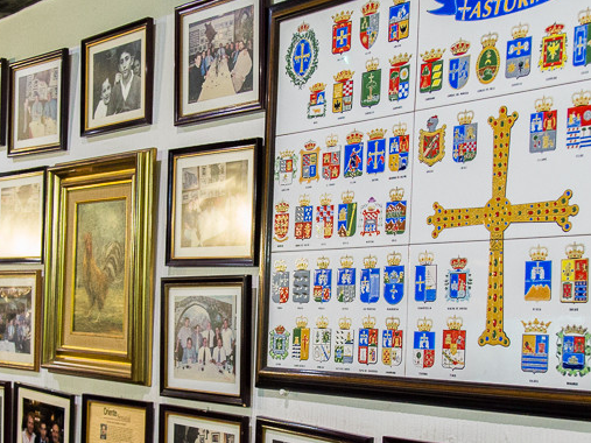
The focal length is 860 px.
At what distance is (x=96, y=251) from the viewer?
116 inches

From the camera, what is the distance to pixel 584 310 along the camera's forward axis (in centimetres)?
174

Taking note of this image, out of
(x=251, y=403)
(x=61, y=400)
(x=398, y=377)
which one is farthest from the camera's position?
(x=61, y=400)

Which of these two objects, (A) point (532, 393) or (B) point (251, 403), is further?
(B) point (251, 403)

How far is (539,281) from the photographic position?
1819mm

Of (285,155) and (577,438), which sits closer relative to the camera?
(577,438)

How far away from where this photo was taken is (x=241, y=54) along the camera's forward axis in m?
2.53

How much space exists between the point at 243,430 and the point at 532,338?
94 cm

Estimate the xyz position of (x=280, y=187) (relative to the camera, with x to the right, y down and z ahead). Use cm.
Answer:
(-4, -9, 236)

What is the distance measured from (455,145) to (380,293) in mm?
395

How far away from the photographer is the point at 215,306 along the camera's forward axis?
8.18 feet

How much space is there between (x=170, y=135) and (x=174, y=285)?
0.48 m

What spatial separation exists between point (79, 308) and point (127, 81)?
2.65 ft

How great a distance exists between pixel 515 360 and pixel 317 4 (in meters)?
1.08

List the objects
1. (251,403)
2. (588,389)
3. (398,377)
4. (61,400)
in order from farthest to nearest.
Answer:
(61,400), (251,403), (398,377), (588,389)

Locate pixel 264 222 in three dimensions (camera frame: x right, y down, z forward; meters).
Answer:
(-0.09, 0.00, 2.38)

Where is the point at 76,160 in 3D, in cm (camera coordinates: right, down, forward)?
(-79, -22, 309)

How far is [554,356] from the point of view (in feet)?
5.82

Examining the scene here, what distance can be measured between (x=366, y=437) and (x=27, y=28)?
2245 mm

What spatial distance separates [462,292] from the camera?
1940mm

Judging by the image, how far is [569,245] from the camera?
5.85 feet

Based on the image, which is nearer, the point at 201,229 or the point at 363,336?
the point at 363,336

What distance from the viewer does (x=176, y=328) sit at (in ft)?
8.57
